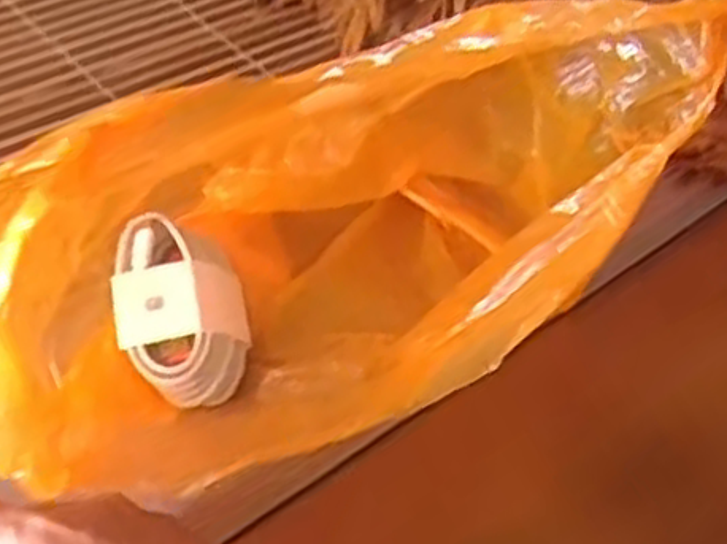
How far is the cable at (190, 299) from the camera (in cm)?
47.9
